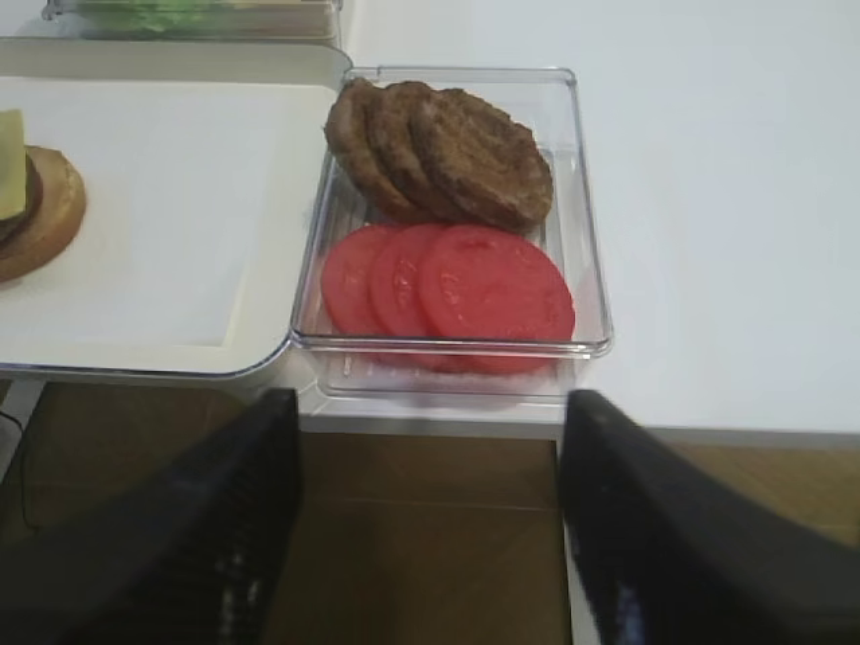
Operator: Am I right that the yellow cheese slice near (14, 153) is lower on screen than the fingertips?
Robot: No
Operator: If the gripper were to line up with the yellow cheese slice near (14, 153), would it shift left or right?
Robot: Left
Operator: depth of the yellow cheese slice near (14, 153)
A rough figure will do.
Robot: 13 inches
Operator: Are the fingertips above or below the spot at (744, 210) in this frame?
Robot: Below
